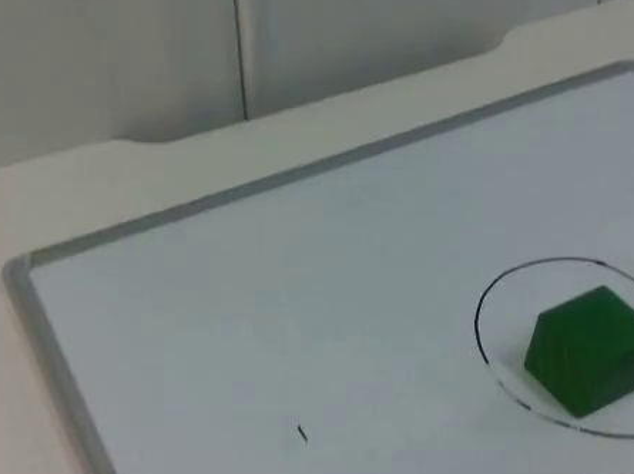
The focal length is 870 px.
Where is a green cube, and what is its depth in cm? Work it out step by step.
Position in the image: (591, 349)
Edges: (550, 392), (631, 307)
Size in the image = sqrt((631 - 550)^2 + (392 - 307)^2) = 117 px
True size ≈ 6.6 cm
Distance from the camera = focal length * true size / size in the image = 870 * 6.6 / 117 = 49.1 cm
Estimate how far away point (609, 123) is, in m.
0.73
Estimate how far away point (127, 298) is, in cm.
59.3
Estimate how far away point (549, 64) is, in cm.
81.9
